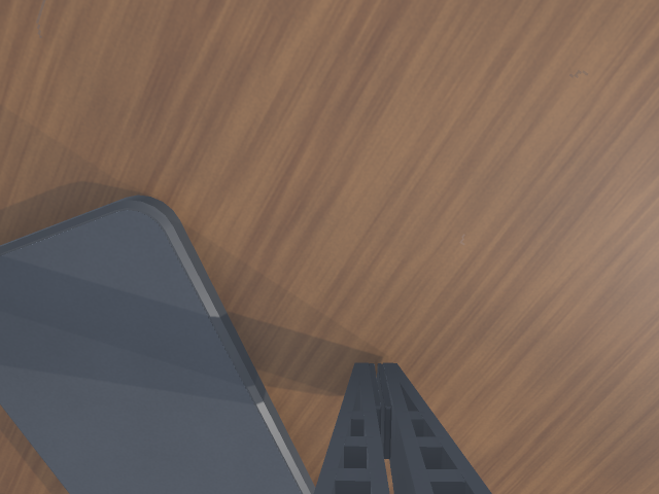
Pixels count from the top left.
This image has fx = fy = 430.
Operator: Camera distance of the phone seen at x=134, y=362?
Robot: Depth: 11.4 cm.
Operator: Camera distance of point x=475, y=447?
Robot: Depth: 13.3 cm.
Operator: Camera distance of point x=419, y=242?
Robot: Depth: 11.0 cm.
Operator: Camera distance of point x=33, y=484?
Robot: Depth: 14.0 cm.
Operator: Camera distance of point x=36, y=269?
Robot: Depth: 10.4 cm.
Operator: Camera distance of point x=139, y=96?
Robot: Depth: 9.8 cm.
Operator: How far away from the viewer does point x=372, y=73 sit?
Robot: Roughly 9.6 cm.
Operator: What depth would a depth sensor at the camera report for point x=545, y=400?
Robot: About 12.6 cm from the camera.
